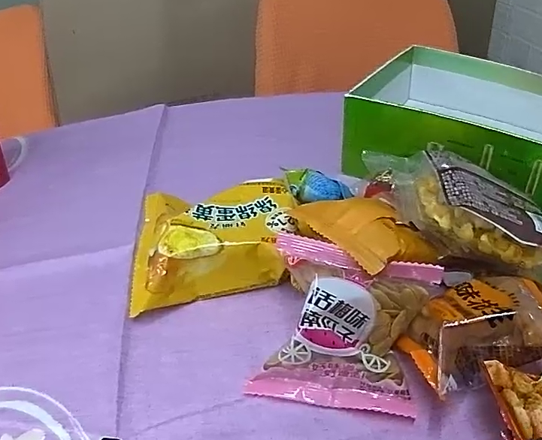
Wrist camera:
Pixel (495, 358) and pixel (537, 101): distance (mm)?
About 373 mm

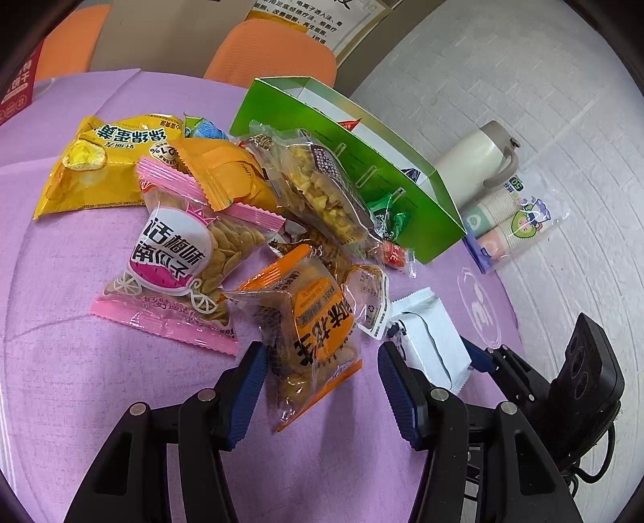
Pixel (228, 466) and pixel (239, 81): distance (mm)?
About 703 mm

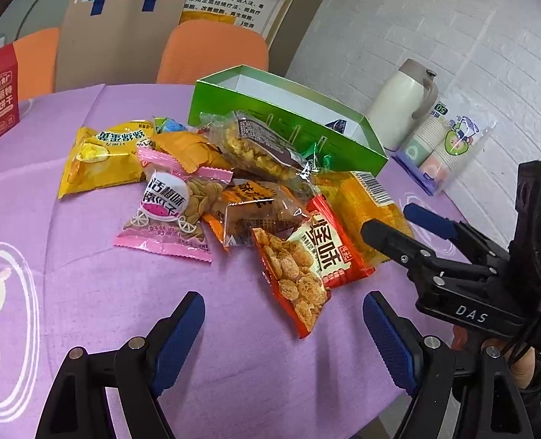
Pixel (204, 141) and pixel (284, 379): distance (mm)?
About 185 mm

